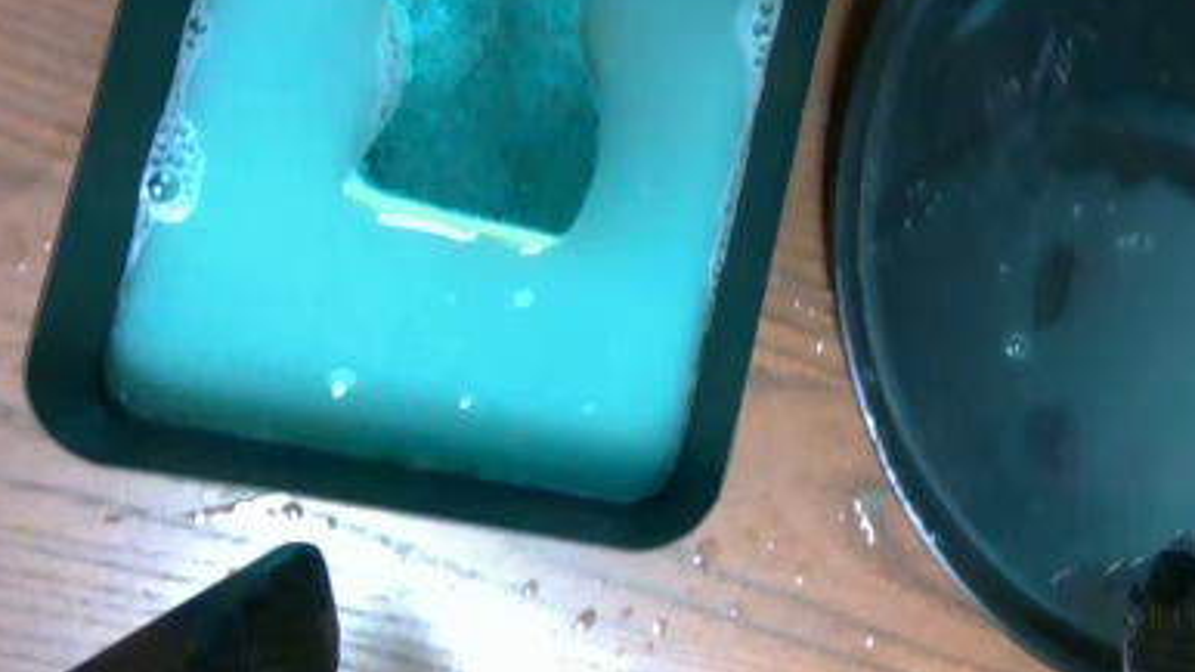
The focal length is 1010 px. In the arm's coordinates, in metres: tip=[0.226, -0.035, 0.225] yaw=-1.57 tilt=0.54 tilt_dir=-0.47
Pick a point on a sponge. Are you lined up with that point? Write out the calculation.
Sponge: pixel (481, 32)
Spot straight below the gripper: (541, 370)
Offset right in the image ≈ -0.020 m
Offset up in the image ≈ 0.099 m
Image right, in the arm's axes = (cos(yaw), sin(yaw)) = (cos(-1.57), sin(-1.57)) = (0.001, -1.000)
Image up, in the arm's axes = (-sin(yaw), cos(yaw)) = (1.000, 0.001)
Move = offset right × image right + offset up × image up = -0.020 × (0.001, -1.000) + 0.099 × (1.000, 0.001) = (0.099, 0.020) m
Target = tip + move = (0.226, -0.035) + (0.099, 0.020) = (0.325, -0.015) m
Length of the move = √(0.099² + 0.020²) = 0.101 m
Lined up (within 0.02 m)? 0.101 ≥ 0.02, so no
